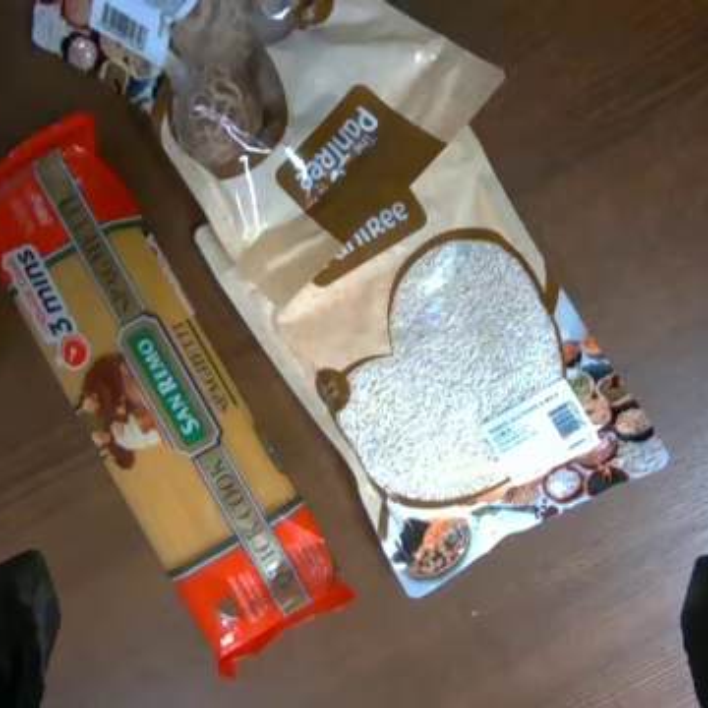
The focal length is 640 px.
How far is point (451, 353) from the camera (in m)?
0.33
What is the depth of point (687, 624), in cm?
9.4
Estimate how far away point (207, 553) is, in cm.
33.9
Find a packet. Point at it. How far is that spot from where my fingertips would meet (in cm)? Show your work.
Where the fingertips would meet: at (370, 587), depth: about 9.5 cm
Packet: at (48, 209), depth: about 34.2 cm
Ahead = object depth - fingertip depth = 34.2 - 9.5 = 24.7 cm
Right of the fingertips: about -17.4 cm
Down from the fingertips: about -11.2 cm
Straight-line distance = sqrt(ahead^2 + right^2 + down^2) = sqrt(24.7^2 + (-17.4)^2 + (-11.2)^2) = 32.2 cm
